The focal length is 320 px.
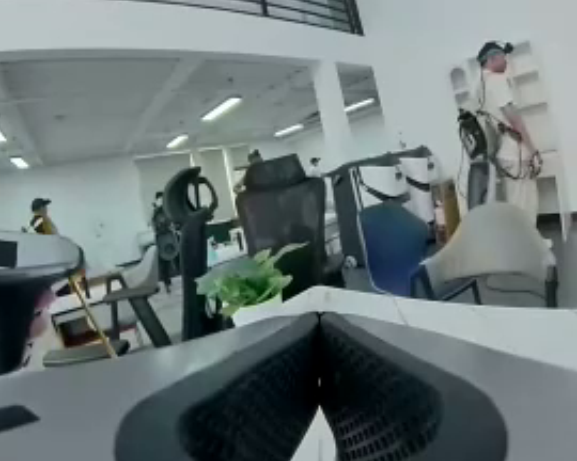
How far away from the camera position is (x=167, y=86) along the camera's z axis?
352.5cm

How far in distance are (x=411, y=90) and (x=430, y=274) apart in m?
2.991

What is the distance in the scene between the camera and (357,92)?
5487mm

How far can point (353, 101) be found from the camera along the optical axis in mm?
5657

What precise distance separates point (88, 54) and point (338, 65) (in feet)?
9.064

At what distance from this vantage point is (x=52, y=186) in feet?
18.408

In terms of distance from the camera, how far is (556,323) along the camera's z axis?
0.419 m

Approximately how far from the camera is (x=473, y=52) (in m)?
2.683

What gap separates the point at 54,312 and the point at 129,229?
466.7 cm

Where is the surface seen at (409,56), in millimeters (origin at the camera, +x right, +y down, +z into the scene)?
(1434, -2052, 3296)

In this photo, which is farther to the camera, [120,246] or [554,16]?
[120,246]

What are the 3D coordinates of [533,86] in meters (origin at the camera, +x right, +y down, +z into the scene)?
(2.313, -1.279, 2.324)

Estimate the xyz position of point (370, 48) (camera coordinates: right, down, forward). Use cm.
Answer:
(107.5, -241.1, 373.1)

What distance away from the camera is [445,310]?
0.585m

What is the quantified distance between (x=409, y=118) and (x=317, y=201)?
8.282ft

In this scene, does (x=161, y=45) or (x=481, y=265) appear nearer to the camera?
(x=481, y=265)

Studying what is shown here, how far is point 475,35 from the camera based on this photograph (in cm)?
260.8

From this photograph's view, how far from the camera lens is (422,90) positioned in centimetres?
327.6

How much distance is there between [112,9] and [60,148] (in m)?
4.144

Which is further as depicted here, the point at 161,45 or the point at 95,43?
the point at 161,45

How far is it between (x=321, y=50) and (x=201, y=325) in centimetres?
343.4

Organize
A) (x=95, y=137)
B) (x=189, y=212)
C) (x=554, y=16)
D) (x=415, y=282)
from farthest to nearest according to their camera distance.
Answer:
(x=95, y=137) > (x=554, y=16) > (x=415, y=282) > (x=189, y=212)

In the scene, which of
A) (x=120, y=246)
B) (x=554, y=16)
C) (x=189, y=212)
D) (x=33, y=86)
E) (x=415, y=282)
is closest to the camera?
(x=189, y=212)
